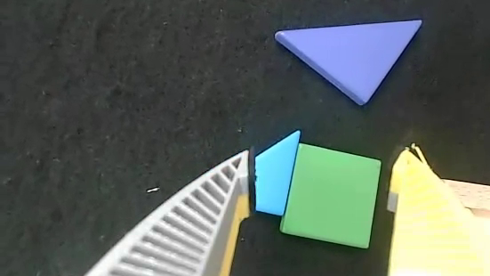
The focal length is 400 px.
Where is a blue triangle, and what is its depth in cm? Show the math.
Location: (354, 57)
Edges: (348, 26), (354, 100)
Size in pixels = √((354 - 348)² + (100 - 26)²) = 74 px
Physical size ≈ 3.2 cm
Depth = focal length · physical size / size in pixels = 400 · 3.2 / 74 = 17.3 cm
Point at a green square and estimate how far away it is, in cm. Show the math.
Location: (331, 205)
Edges: (323, 239), (340, 152)
Size in pixels = √((340 - 323)² + (239 - 152)²) = 89 px
Physical size ≈ 3.4 cm
Depth = focal length · physical size / size in pixels = 400 · 3.4 / 89 = 15.3 cm
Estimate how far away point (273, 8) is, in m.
0.175
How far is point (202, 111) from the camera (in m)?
0.163
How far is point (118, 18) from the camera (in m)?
0.165
